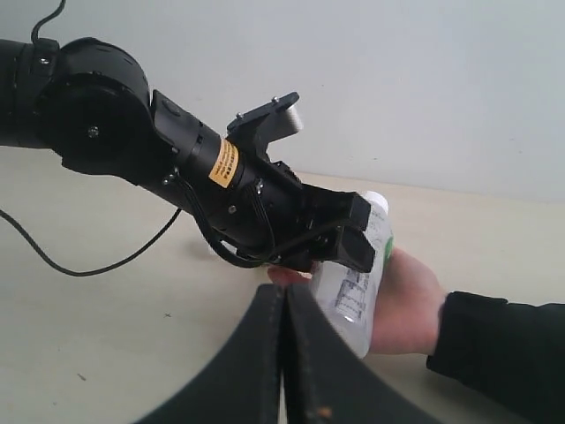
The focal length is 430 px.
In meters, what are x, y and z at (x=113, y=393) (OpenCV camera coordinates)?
(-0.163, 0.193, 0.427)

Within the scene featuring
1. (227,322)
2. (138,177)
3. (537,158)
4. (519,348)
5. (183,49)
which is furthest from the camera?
(183,49)

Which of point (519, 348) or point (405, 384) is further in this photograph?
point (405, 384)

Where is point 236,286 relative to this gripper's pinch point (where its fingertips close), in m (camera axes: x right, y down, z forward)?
(-0.058, 0.082, 0.425)

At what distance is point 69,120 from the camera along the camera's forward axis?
24.9cm

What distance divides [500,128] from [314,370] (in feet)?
2.168

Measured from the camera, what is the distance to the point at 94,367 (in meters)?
0.453

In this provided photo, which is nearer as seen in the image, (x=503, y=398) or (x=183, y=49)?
(x=503, y=398)

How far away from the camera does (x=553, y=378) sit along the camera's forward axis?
303mm

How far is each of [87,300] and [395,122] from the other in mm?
505

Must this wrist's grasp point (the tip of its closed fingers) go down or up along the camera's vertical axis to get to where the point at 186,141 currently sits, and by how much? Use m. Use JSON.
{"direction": "up", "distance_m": 0.069}

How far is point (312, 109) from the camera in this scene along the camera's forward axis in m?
0.721

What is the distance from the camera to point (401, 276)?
0.363 m

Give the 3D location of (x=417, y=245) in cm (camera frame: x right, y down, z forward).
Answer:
(18.7, 6.9, 60.1)

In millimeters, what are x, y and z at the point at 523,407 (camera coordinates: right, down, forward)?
(177, 155, 320)

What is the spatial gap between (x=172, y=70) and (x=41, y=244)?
35.4cm

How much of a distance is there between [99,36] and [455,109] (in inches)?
24.15

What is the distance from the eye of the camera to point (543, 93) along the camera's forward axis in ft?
1.968

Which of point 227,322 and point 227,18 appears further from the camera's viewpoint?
point 227,18

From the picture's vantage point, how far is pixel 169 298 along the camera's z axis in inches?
20.99

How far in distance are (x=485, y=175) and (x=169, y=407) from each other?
71.0cm

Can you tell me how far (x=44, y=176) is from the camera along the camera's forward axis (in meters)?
0.814

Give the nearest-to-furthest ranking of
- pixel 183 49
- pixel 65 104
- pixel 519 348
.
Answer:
1. pixel 65 104
2. pixel 519 348
3. pixel 183 49

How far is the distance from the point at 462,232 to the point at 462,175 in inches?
4.67

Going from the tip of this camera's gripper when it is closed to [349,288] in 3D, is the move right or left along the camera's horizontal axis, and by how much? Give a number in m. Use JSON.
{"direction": "right", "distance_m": 0.046}

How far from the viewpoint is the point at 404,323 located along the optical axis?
349mm

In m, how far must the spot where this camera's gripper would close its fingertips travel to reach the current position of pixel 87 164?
0.196
